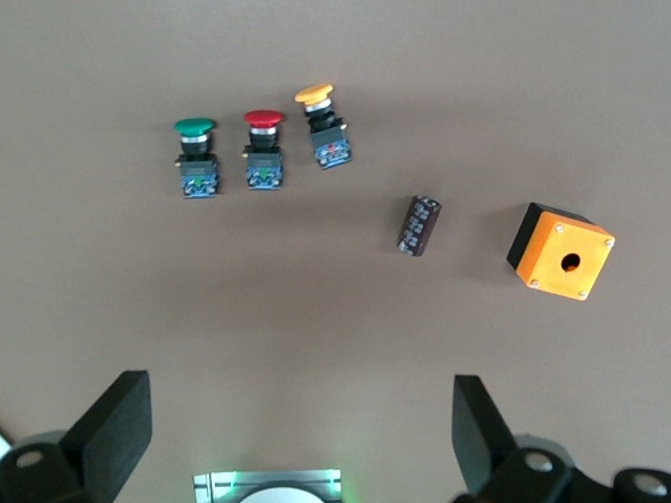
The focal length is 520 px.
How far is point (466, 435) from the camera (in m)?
0.132
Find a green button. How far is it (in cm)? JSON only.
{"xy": [194, 127], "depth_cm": 50.8}
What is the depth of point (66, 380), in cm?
62.8
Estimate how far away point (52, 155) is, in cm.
53.7
